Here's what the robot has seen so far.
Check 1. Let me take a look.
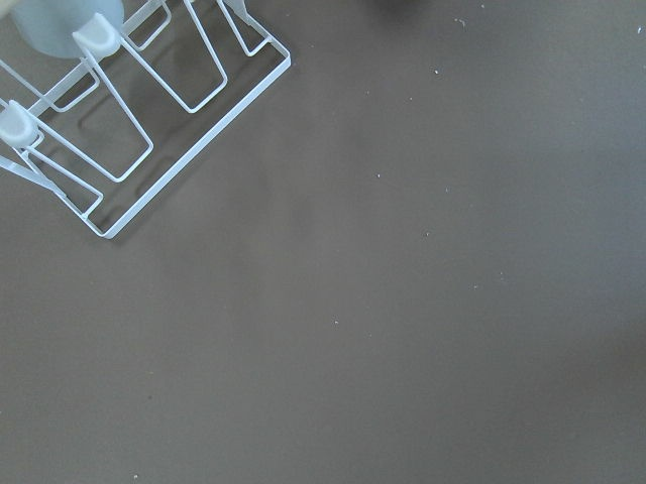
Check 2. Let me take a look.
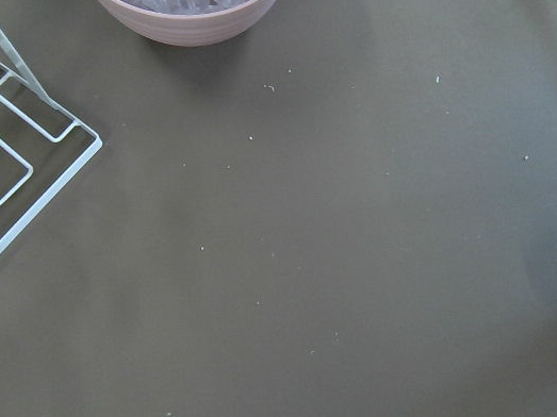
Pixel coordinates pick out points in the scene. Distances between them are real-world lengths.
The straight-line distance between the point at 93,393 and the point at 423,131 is 37 centimeters.
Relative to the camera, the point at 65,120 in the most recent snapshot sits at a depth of 44 centimeters.
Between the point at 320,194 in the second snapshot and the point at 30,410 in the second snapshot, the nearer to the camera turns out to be the point at 30,410 in the second snapshot.
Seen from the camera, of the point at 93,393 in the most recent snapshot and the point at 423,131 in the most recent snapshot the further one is the point at 423,131 in the most recent snapshot.
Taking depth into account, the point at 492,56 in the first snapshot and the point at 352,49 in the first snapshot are 13 centimeters apart.
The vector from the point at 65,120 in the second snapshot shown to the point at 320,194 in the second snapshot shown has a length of 24 centimeters.
